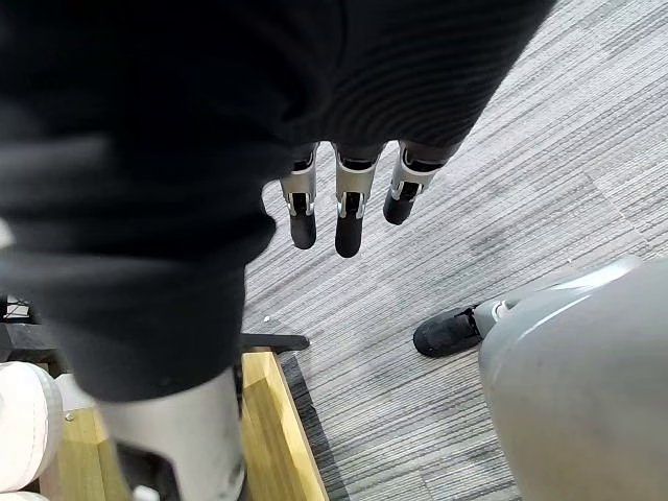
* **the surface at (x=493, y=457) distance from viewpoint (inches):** 18.5
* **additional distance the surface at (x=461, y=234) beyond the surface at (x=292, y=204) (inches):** 15.7
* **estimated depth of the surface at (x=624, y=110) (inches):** 19.0
